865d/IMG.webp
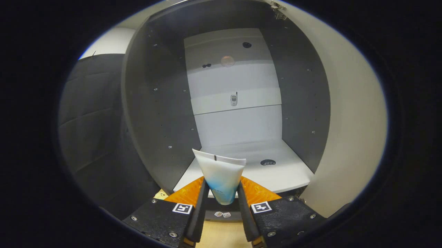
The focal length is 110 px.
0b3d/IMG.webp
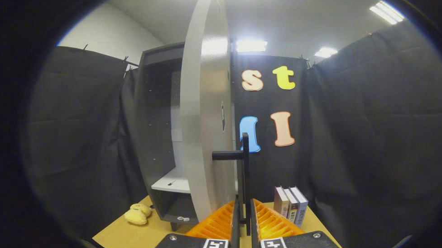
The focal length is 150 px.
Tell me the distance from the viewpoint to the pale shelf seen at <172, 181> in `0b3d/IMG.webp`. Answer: Around 0.573 m.
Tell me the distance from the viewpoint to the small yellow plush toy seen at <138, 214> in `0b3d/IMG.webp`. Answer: About 0.544 m from the camera.
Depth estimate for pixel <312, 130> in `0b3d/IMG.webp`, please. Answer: Estimated at 1.012 m.
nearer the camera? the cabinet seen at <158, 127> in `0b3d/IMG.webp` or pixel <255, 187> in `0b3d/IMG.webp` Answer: Pretty sure it's the cabinet seen at <158, 127> in `0b3d/IMG.webp`.
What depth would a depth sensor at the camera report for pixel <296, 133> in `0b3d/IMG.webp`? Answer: It's about 1.083 m away.
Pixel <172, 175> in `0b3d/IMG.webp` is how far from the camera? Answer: Somewhere near 0.637 m.
